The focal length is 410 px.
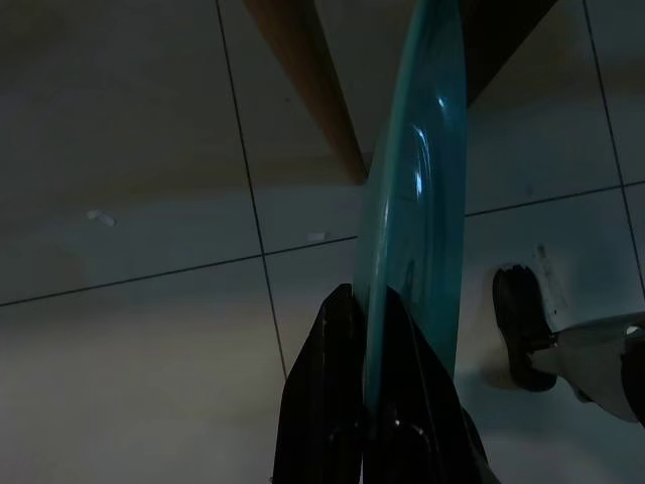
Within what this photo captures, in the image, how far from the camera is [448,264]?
0.641 feet

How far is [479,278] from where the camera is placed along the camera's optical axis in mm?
636

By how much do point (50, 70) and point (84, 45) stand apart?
92 millimetres

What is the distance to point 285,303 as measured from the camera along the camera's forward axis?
2.140 ft

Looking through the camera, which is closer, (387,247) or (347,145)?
(387,247)

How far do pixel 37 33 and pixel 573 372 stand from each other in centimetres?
115.0

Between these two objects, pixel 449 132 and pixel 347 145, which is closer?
pixel 449 132

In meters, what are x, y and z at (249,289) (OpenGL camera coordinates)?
(-0.125, -0.081, -0.656)

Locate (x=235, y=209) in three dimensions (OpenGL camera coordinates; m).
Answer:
(-0.148, 0.050, -0.658)

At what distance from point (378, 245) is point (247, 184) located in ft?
1.970

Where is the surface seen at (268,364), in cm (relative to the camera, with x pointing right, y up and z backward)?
(-9.4, -20.2, -65.5)

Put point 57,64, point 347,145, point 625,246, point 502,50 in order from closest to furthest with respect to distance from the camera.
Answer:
1. point 502,50
2. point 347,145
3. point 625,246
4. point 57,64

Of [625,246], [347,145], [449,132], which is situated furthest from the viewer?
[625,246]

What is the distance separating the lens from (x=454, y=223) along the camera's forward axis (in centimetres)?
19.2

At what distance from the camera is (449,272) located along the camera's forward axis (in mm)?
196

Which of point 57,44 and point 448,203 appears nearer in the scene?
point 448,203

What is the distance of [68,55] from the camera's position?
33.15 inches

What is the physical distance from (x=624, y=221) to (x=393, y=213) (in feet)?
2.330

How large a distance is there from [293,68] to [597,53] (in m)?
0.578

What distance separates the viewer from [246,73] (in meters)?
0.668

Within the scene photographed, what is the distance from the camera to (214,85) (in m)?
0.682

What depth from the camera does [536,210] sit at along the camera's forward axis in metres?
0.634

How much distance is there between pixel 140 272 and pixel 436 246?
610 mm
